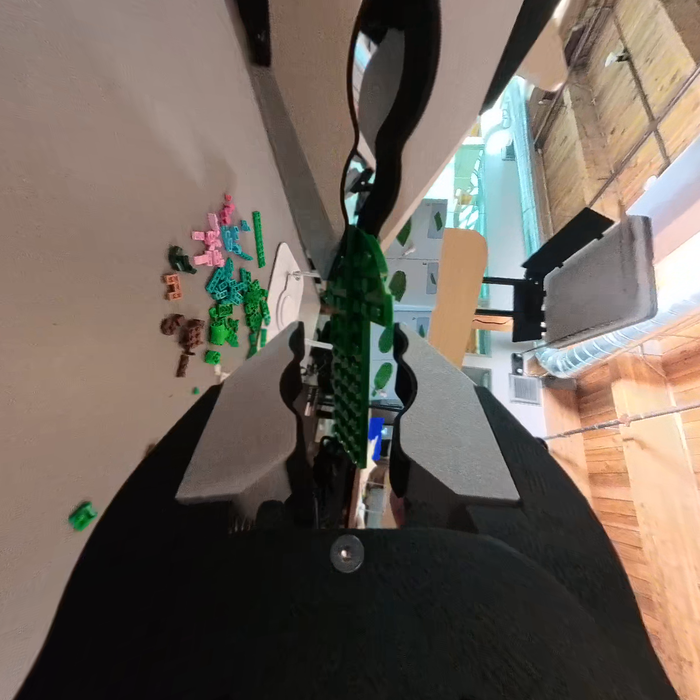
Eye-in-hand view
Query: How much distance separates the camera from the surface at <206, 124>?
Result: about 12.1 inches
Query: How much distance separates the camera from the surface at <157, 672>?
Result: about 1.5 inches
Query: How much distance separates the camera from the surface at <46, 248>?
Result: about 7.1 inches
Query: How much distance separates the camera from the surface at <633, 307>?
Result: about 20.6 inches
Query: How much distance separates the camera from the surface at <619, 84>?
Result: about 148.5 inches
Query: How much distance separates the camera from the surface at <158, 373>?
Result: about 11.1 inches
